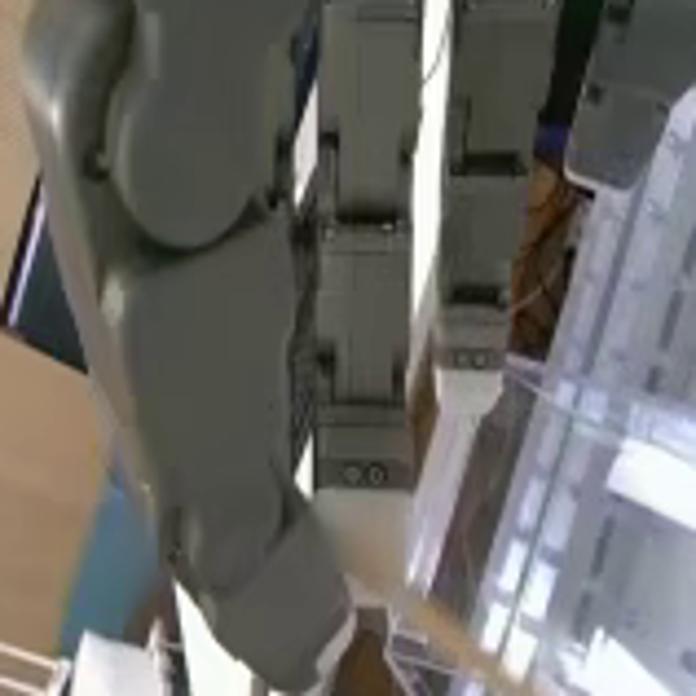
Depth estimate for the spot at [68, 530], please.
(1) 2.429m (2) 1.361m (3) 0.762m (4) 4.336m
1
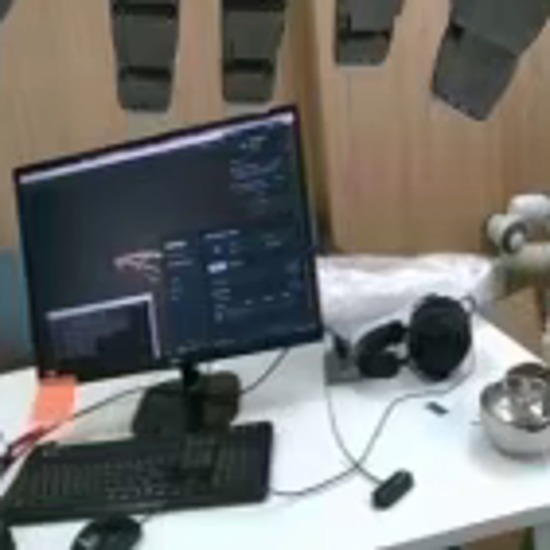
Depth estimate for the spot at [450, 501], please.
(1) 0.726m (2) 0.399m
1
